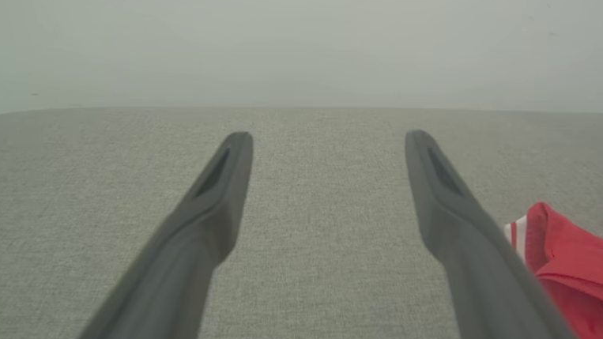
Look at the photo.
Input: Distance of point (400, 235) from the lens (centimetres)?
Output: 29.5
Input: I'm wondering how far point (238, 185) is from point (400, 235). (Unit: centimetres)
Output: 22.6
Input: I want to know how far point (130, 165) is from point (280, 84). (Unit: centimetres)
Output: 36.2
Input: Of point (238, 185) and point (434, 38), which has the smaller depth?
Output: point (238, 185)
